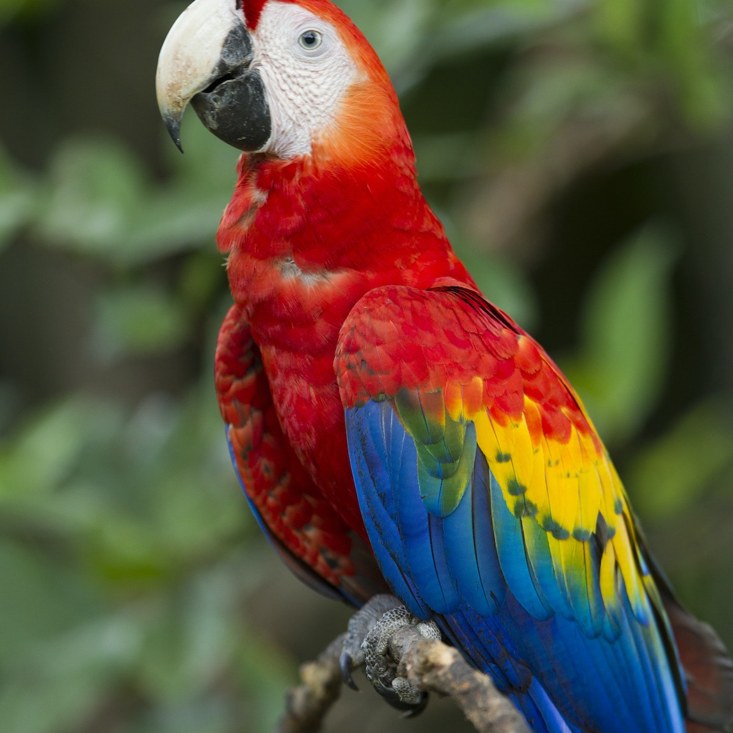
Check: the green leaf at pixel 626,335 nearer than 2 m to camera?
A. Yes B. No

A. Yes

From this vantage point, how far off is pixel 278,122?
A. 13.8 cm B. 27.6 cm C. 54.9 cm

C. 54.9 cm

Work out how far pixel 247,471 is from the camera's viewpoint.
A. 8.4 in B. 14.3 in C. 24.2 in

C. 24.2 in

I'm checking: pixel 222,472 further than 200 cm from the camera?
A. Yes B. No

B. No

